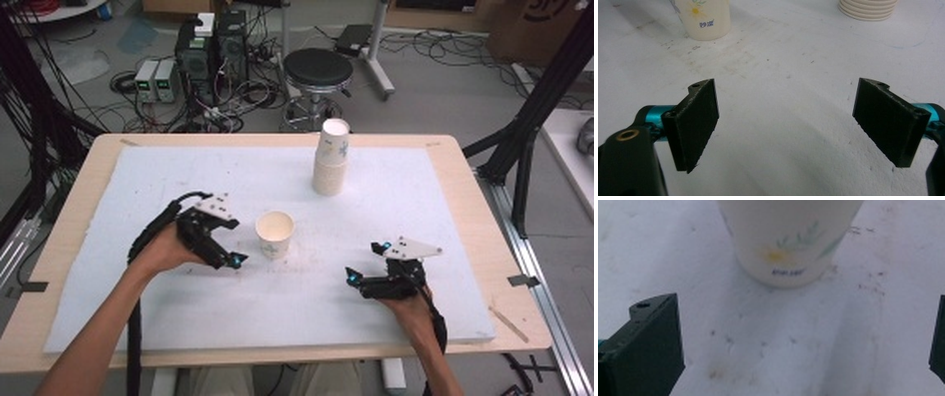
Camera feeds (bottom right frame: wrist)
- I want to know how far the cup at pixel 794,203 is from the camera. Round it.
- 10 centimeters
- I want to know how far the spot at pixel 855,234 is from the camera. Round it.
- 18 centimeters
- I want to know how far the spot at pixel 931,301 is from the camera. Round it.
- 16 centimeters
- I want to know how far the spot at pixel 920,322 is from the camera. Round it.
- 16 centimeters
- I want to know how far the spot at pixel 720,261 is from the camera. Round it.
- 17 centimeters
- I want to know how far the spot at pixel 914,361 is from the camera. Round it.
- 15 centimeters
